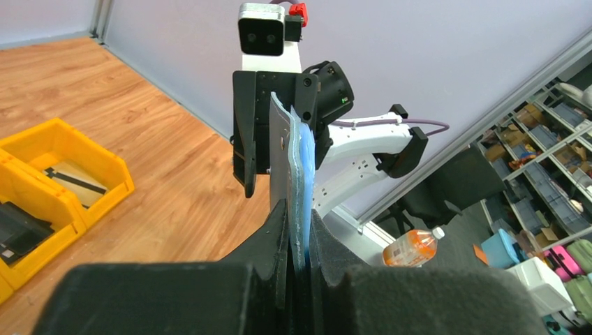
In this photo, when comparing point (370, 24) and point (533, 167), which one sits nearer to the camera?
point (370, 24)

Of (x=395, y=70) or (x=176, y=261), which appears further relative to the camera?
(x=395, y=70)

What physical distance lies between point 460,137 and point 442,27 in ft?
0.947

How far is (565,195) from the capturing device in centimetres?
403.5

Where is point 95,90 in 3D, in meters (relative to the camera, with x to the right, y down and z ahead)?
(-0.509, -0.198, 0.736)

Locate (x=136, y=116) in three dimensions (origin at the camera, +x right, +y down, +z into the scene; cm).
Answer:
(-41.9, -13.7, 76.0)

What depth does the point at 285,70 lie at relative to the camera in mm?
295

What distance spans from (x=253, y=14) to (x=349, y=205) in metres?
0.825

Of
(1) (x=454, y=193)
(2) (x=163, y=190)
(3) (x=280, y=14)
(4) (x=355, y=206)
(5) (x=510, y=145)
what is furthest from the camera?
(5) (x=510, y=145)

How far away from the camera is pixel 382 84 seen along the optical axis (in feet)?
2.627

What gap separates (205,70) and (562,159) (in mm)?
5490

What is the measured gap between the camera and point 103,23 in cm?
88.1

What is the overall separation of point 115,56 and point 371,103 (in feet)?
2.547

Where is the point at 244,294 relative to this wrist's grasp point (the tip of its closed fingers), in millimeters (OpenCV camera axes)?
(-6, -4, -114)

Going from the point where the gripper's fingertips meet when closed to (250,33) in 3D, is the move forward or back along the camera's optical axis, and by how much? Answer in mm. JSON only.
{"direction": "forward", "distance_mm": 130}

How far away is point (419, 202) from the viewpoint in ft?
8.012

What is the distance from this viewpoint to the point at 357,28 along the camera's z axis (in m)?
0.747

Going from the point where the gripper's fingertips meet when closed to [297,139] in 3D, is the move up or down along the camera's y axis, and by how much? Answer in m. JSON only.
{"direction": "up", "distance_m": 0.031}

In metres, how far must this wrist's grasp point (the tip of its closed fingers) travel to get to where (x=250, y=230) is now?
0.619

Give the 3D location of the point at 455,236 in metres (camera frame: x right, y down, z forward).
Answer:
(1.867, 0.802, 3.627)

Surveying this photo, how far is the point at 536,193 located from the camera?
14.768 feet

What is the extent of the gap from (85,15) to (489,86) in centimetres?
110.0

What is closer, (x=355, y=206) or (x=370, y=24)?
(x=370, y=24)

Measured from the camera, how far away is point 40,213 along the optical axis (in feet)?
1.561

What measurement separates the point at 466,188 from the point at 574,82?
4708mm

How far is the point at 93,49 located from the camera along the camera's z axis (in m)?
0.823

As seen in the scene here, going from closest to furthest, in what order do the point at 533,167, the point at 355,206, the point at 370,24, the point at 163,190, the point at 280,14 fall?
1. the point at 280,14
2. the point at 163,190
3. the point at 370,24
4. the point at 355,206
5. the point at 533,167
